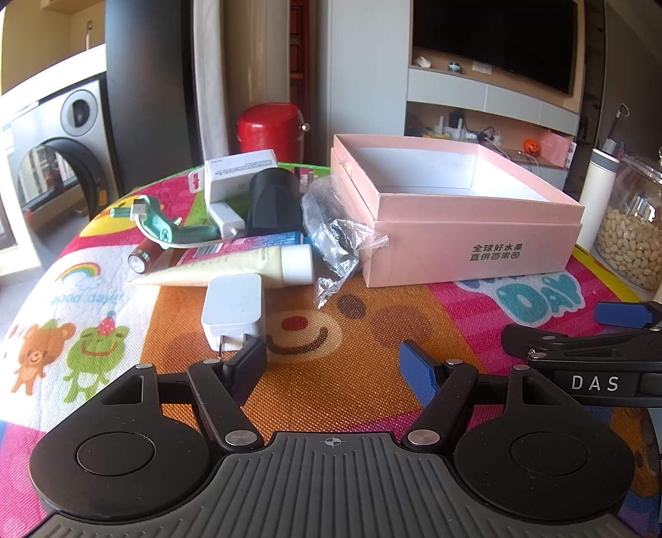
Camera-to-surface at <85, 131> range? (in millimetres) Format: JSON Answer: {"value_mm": 790}
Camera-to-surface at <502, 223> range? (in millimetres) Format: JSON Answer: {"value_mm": 194}
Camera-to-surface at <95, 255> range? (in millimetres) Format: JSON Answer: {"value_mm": 232}
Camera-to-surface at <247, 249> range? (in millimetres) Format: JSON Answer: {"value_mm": 220}
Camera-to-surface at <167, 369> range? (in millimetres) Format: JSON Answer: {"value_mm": 149}
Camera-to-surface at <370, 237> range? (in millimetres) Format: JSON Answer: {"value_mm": 188}
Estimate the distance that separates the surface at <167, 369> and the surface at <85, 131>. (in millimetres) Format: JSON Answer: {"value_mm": 1209}
